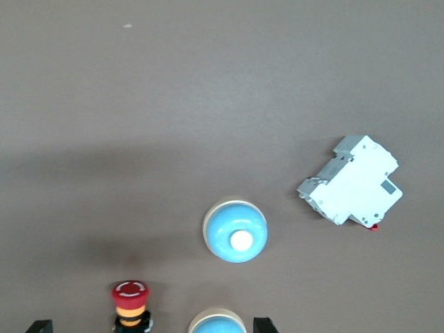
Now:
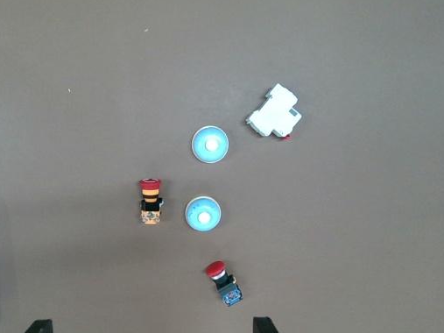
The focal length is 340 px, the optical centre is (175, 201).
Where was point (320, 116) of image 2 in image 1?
[424, 188]
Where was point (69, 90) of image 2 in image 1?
out of view
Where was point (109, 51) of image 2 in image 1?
[61, 61]
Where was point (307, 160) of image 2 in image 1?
[394, 258]
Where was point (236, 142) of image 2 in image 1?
[280, 226]
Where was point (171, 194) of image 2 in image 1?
[165, 304]
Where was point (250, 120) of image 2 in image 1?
[307, 194]
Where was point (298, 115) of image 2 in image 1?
[396, 192]
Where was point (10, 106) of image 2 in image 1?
out of view
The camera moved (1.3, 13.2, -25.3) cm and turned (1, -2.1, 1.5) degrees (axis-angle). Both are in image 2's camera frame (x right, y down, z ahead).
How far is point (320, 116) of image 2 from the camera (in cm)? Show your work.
In image 1: (424, 188)
Lens distortion: small
With the camera's turn undone = (424, 188) rotated by (-1, 2.1, -1.5) degrees = (443, 187)
Disparity in x = 443 - 320 = 123 px
Pixels from centre = 443 - 175 = 268 px
Depth = (focal length * move right - pixels from centre * move ahead) / disparity = (340 * 1.3 - 268 * (-25.3)) / 123 = (442 - (-6780.4)) / 123 = 7222.4 / 123 = 58.7 cm
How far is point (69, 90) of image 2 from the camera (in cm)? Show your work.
In image 1: out of view, so can't triangulate
Estimated depth ~ 59.2 cm
